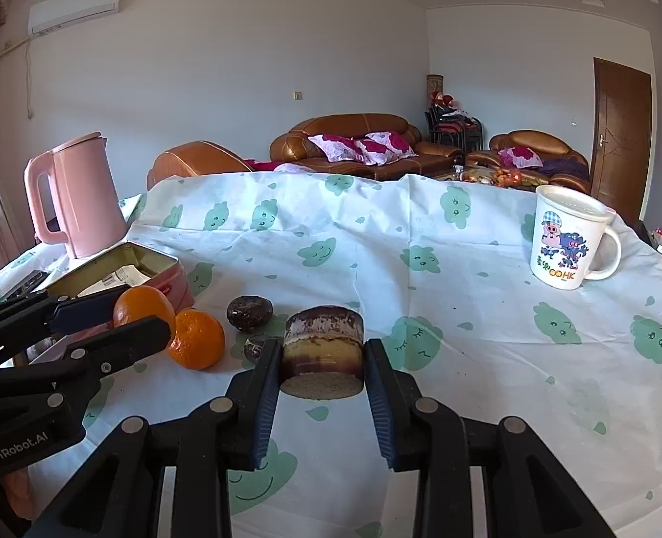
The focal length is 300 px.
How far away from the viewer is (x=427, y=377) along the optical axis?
18.7 centimetres

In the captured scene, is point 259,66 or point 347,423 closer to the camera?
point 347,423

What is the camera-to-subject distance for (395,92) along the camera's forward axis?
11.597 feet

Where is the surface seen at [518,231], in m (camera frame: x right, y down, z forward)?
(0.255, -0.051, 0.349)

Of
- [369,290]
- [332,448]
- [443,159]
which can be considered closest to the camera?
[332,448]

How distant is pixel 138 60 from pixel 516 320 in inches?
109.59

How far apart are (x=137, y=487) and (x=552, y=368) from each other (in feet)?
0.85

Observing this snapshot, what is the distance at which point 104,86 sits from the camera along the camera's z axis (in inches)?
59.20

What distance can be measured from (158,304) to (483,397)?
20.6 cm

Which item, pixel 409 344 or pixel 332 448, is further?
pixel 409 344

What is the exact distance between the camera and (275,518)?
0.11 m

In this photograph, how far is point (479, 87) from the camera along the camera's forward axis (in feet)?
11.11

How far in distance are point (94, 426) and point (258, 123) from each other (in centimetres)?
288.3

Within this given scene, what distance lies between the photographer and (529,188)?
1.79 m

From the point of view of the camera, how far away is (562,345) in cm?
19.7

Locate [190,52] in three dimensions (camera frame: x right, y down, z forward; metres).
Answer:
(-1.178, -1.855, 1.854)

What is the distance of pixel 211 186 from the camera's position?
0.51 m
